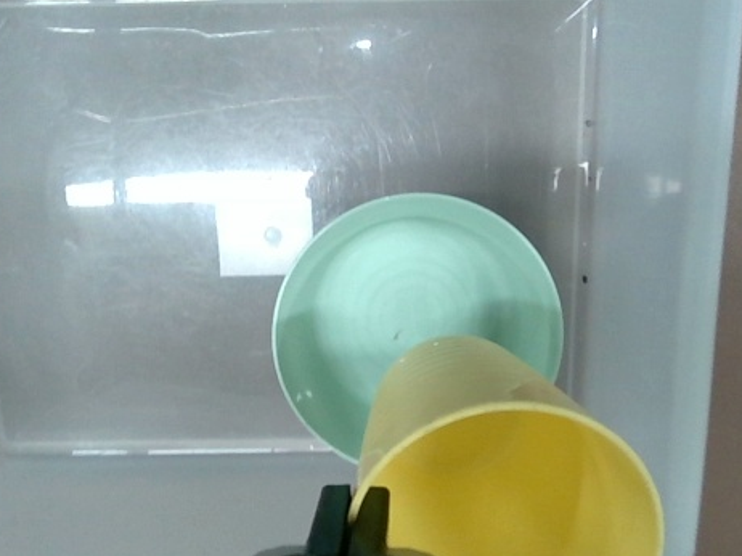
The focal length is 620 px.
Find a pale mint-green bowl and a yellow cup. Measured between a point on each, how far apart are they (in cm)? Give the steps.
Pale mint-green bowl: at (410, 269), depth ≈ 29.7 cm
Yellow cup: at (506, 481), depth ≈ 21.7 cm
Offset across the image ≈ 8.5 cm
Depth offset = 29.7 - 21.7 = 8.0 cm
Distance = √(offset across the image² + depth offset²) = √(8.5² + 8.0²) = 11.7 cm
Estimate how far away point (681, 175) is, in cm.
21.3
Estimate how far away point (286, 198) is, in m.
0.292
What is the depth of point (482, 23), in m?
0.277
